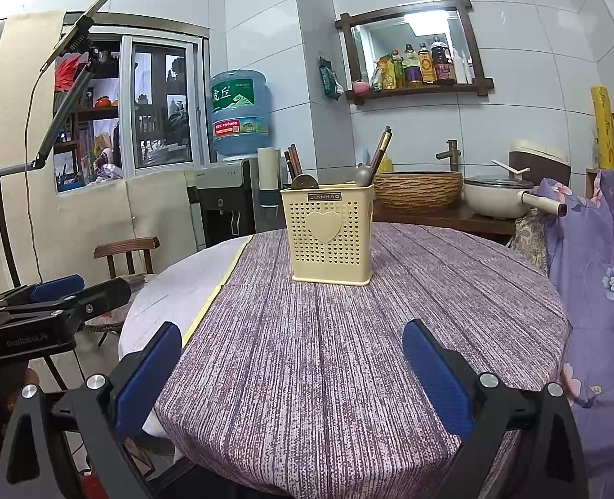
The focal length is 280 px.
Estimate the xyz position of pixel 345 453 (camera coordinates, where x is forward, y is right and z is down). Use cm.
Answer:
(15.6, 3.0, 14.5)

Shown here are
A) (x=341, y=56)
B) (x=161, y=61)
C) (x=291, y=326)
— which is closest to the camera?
(x=291, y=326)

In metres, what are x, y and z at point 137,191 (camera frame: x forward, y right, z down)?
(0.960, -0.691, -0.235)

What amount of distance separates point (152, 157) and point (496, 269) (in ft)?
4.285

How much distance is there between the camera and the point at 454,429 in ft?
0.210

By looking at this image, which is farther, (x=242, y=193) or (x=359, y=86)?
(x=359, y=86)

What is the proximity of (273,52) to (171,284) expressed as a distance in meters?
1.161

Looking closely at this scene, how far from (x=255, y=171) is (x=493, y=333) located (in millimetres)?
980

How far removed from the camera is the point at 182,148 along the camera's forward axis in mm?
1178

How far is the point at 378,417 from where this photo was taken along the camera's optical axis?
18.7 centimetres

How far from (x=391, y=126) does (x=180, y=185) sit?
107.4 cm

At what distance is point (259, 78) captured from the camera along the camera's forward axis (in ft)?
3.382

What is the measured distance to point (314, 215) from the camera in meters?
0.423

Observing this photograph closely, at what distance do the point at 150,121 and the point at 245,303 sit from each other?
1.112 meters

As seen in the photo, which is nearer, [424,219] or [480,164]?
[424,219]

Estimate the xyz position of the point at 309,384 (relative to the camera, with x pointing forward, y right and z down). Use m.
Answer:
(0.234, 0.003, 0.125)

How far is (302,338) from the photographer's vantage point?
307 millimetres

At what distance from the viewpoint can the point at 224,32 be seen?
1156 mm

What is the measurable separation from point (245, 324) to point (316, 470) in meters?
0.224

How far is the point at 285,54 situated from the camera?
1.037 metres

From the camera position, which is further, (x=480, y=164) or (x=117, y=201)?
(x=480, y=164)

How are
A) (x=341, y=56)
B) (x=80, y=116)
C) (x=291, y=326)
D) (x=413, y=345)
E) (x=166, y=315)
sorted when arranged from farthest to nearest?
(x=341, y=56), (x=80, y=116), (x=166, y=315), (x=291, y=326), (x=413, y=345)

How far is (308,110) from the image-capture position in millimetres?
1077
